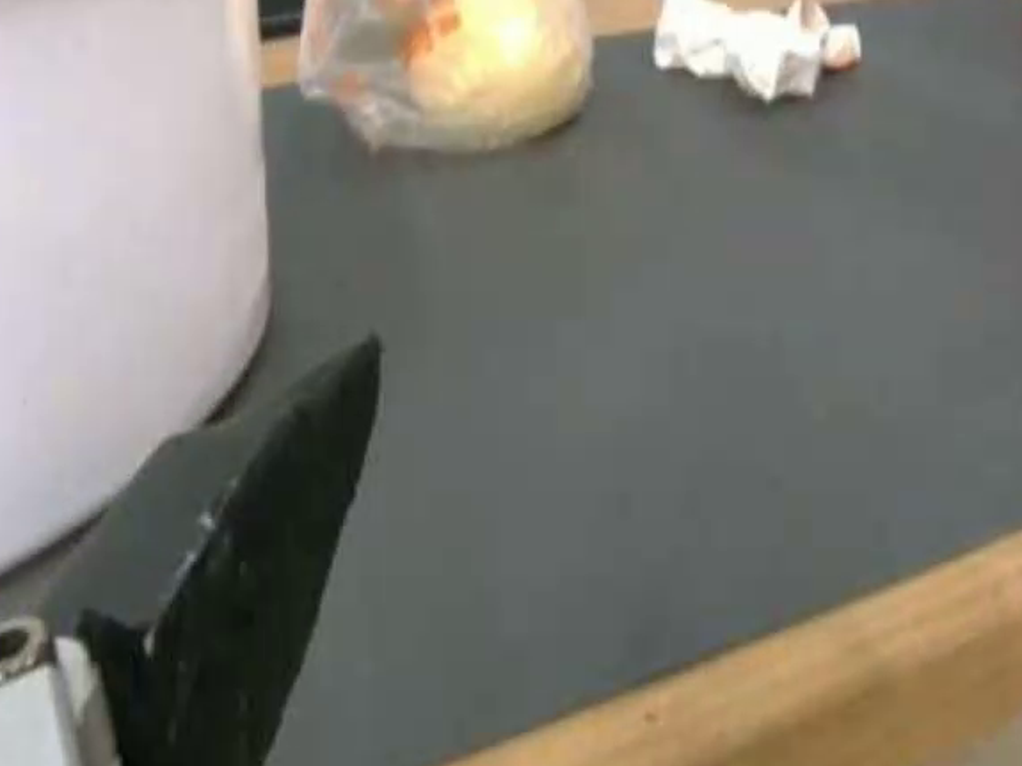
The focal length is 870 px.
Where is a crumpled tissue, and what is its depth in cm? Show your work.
Position in the image: (752, 41)
Edge pixels: (654, 30), (860, 60)
Apparent size = √((860 - 654)² + (60 - 30)²) = 208 px
Real size ≈ 10.7 cm
Distance = focal length × real size / apparent size = 870 × 10.7 / 208 = 44.8 cm
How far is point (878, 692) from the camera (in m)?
0.152
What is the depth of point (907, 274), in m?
0.263
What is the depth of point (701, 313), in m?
0.249
